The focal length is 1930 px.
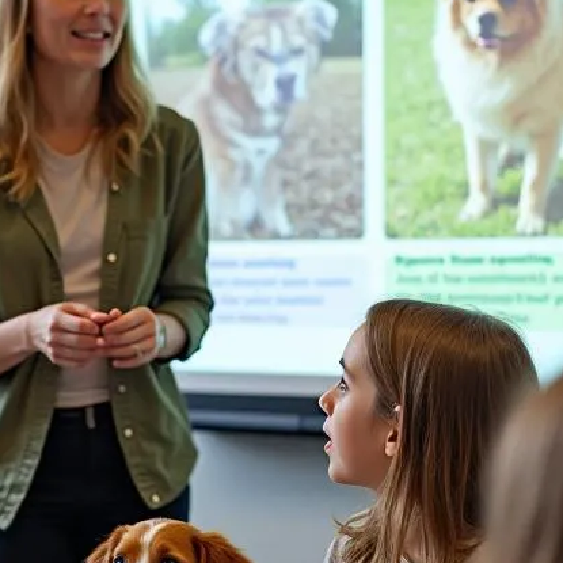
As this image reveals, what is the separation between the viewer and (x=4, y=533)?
310 centimetres

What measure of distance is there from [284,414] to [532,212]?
702 millimetres

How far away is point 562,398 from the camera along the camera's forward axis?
101 centimetres

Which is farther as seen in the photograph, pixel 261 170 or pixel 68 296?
pixel 261 170

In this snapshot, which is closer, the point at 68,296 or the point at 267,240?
the point at 68,296

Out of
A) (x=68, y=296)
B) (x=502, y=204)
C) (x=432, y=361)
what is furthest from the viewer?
(x=502, y=204)

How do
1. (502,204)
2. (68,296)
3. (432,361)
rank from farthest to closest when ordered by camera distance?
1. (502,204)
2. (68,296)
3. (432,361)

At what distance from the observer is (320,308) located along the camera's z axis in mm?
4108

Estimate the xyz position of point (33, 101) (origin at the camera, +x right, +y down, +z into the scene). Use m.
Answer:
(-0.42, -0.30, 3.23)

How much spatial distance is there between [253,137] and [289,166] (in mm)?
113

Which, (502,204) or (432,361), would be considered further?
(502,204)

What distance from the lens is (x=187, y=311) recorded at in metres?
3.22

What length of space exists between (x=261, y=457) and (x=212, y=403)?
16cm

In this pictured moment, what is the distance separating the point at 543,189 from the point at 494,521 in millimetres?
2813

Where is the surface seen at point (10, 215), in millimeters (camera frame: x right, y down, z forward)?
(-449, -110, 3184)

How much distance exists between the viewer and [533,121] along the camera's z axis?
12.5 ft

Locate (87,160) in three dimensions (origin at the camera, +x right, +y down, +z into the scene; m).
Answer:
(-0.33, -0.20, 3.25)

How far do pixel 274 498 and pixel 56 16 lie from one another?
143cm

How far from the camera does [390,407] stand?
248 cm

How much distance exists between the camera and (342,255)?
410cm

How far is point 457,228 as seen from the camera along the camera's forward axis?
12.9 ft

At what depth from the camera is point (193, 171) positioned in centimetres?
332

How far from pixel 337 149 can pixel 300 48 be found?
0.24 metres
